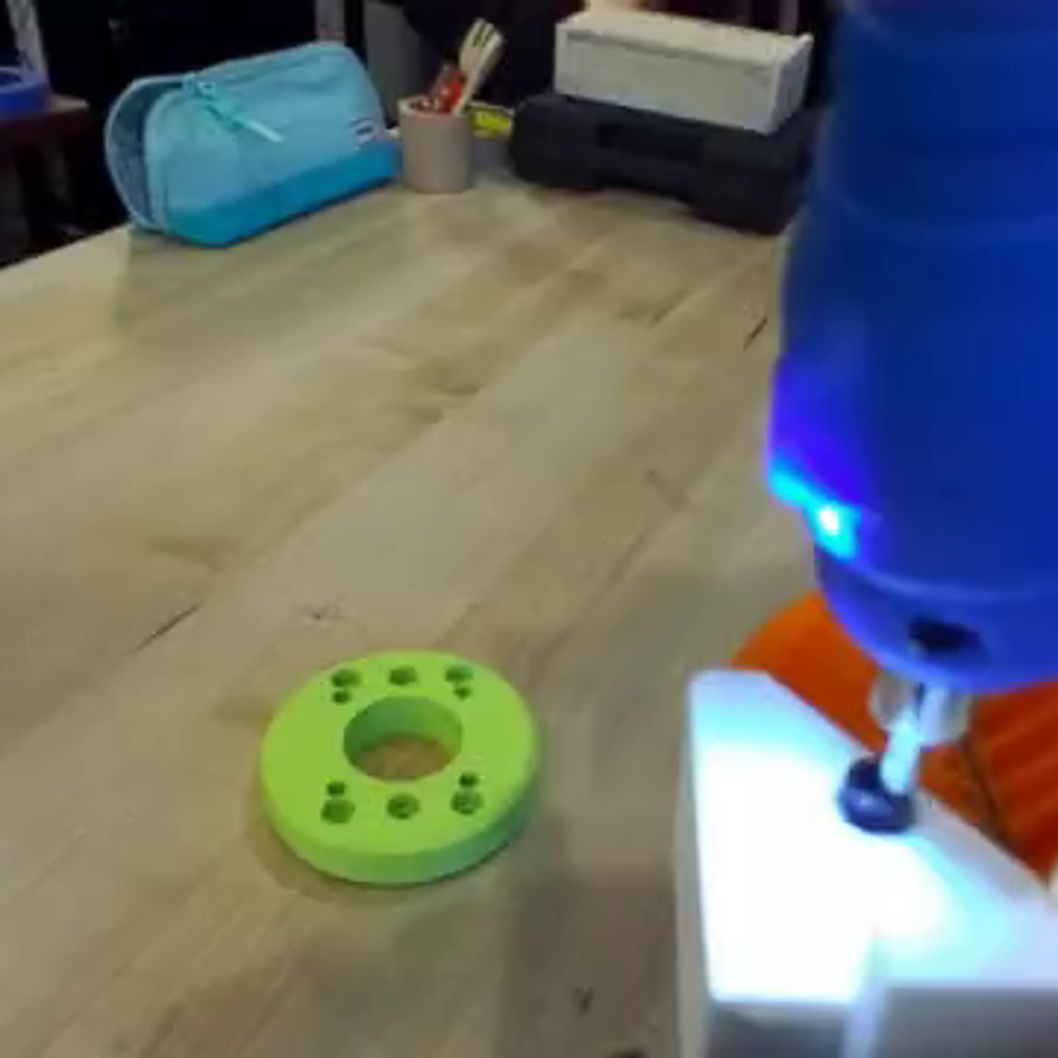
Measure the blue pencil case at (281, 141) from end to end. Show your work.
Real size ≈ 19.8 cm
Edges: (113, 177), (381, 120)
Size in the image = √((381 − 113)² + (177 − 120)²) = 274 px
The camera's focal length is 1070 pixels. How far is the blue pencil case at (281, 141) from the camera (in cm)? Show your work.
Distance from the camera = focal length × real size / size in the image = 1070 × 19.8 / 274 = 77.3 cm
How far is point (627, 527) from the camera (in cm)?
49.7
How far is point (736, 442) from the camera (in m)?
0.570
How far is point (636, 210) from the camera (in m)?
0.852
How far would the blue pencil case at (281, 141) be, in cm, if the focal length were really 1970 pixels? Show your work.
Distance from the camera = focal length × real size / size in the image = 1970 × 19.8 / 274 = 142.4 cm
